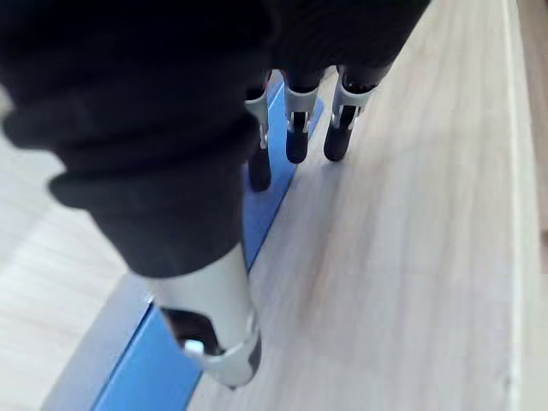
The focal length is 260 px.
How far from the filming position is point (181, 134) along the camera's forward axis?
0.05m

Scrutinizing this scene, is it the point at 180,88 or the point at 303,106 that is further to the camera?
the point at 303,106

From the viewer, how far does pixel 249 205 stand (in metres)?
0.16

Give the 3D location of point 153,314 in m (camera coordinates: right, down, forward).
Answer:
(-0.051, 0.045, 0.117)

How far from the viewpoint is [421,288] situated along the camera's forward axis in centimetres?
9.1

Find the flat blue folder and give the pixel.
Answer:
[144,362]

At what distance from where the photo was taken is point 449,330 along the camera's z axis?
8.0 cm

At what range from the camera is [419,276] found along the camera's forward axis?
0.09 m

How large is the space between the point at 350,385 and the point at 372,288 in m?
0.03

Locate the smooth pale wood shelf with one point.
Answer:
[402, 241]

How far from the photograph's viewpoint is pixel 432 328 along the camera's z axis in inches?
3.25

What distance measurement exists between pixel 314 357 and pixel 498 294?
6.3cm

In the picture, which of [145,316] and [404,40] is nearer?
[404,40]

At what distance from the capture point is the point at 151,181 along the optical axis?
0.05 m

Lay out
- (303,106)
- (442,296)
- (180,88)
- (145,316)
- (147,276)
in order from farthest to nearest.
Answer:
(303,106)
(145,316)
(442,296)
(147,276)
(180,88)

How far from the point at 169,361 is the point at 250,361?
2.40 inches

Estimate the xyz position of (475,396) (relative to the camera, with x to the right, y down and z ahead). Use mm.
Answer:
(56, 48, 68)

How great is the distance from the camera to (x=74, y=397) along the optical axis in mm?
140

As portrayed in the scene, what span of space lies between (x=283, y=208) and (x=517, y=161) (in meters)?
0.11
